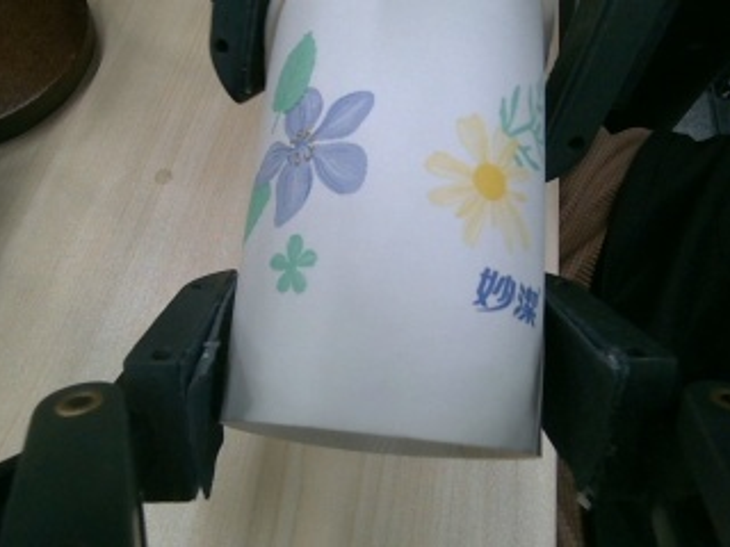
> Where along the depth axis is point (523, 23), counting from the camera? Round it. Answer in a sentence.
From the viewpoint of this photo, point (523, 23) is 3 inches away.
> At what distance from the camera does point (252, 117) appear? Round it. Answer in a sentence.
The camera sees point (252, 117) at a depth of 7 inches.
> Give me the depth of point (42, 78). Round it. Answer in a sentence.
Point (42, 78) is at a depth of 6 inches.
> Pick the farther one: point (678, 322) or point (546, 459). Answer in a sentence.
Measured from the camera, the farther of point (678, 322) and point (546, 459) is point (678, 322).
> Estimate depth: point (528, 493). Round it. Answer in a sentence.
From where the picture was taken, point (528, 493) is about 6 inches away.
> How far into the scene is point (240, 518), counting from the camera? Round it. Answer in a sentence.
Seen from the camera, point (240, 518) lies at a depth of 5 inches.
